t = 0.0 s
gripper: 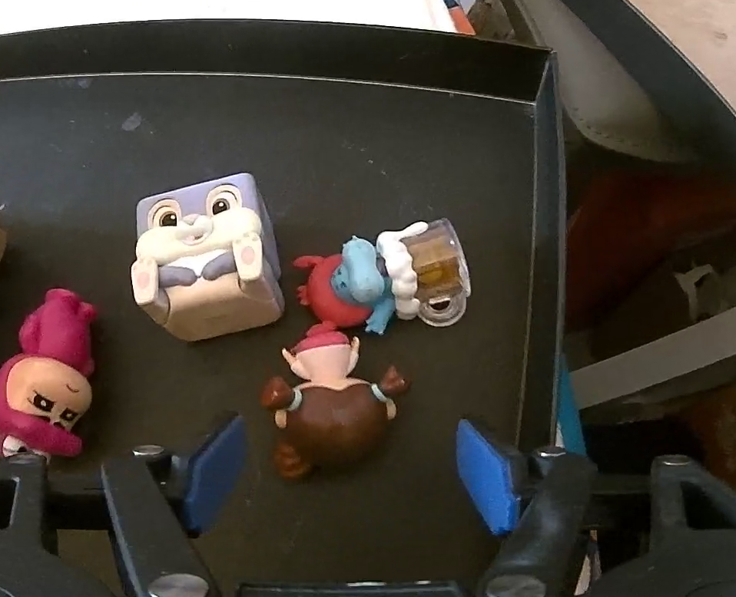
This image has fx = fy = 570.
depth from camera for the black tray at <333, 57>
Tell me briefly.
The depth of the black tray at <333, 57> is 23.7 cm.
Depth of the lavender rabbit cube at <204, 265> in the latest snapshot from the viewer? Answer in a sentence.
The z-distance from the camera to the lavender rabbit cube at <204, 265> in the latest snapshot is 17.3 cm.
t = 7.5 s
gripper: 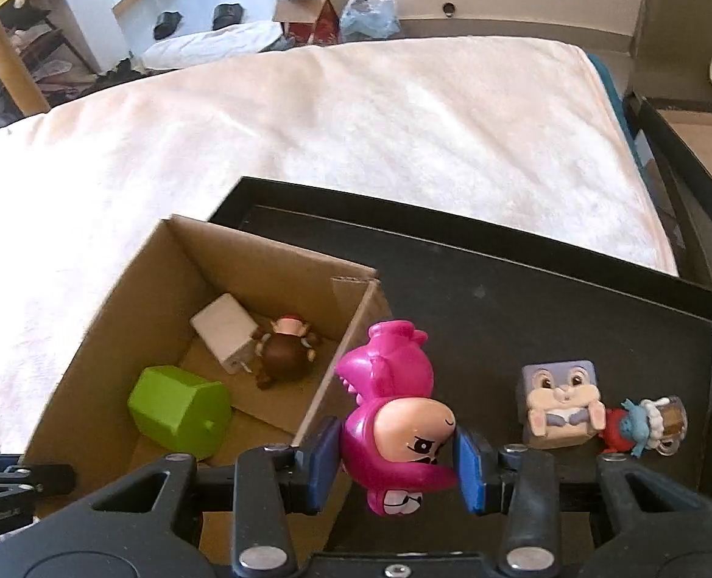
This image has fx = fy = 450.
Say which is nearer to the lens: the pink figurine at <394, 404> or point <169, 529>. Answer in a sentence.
Between the pink figurine at <394, 404> and point <169, 529>, the one more in the foreground is point <169, 529>.
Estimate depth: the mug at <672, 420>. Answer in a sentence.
From where the picture was taken, the mug at <672, 420> is about 21.7 cm away.
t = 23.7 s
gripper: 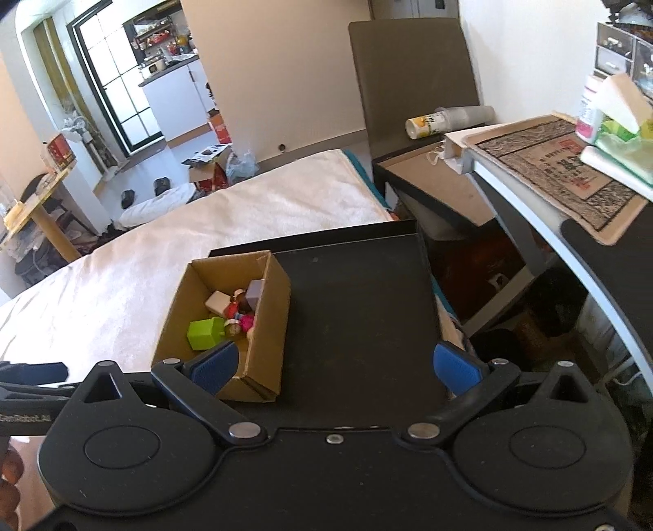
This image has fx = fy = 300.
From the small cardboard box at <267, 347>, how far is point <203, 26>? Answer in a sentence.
Going straight from the small cardboard box at <267, 347> to point <203, 26> covers 155.2 cm.
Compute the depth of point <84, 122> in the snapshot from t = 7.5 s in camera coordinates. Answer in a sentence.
Point <84, 122> in the snapshot from t = 7.5 s lies at roughly 57.6 cm from the camera.
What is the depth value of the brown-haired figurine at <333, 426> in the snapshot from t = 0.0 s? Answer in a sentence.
The photo places the brown-haired figurine at <333, 426> in the snapshot from t = 0.0 s at a depth of 16.8 cm.
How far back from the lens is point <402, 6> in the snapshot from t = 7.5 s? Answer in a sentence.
The distance between the lens and point <402, 6> in the snapshot from t = 7.5 s is 128.5 cm.
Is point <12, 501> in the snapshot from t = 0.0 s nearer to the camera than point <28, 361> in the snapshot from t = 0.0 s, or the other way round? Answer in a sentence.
Between point <12, 501> in the snapshot from t = 0.0 s and point <28, 361> in the snapshot from t = 0.0 s, the nearer to the camera turns out to be point <12, 501> in the snapshot from t = 0.0 s.
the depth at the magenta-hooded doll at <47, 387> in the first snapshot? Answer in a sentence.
The range from the camera to the magenta-hooded doll at <47, 387> in the first snapshot is 16.8 cm.
